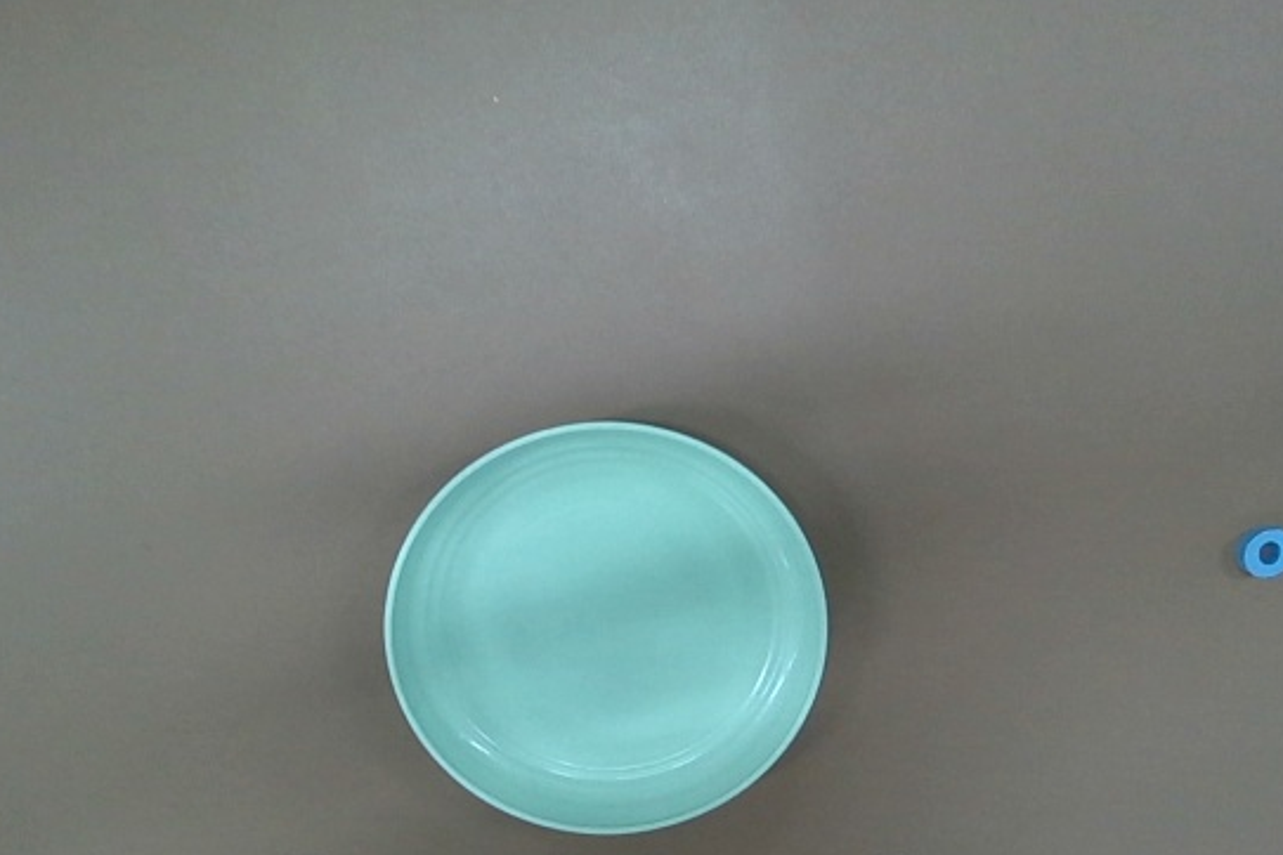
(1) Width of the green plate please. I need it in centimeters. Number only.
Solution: 19.7
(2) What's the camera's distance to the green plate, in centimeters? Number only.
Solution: 43.0
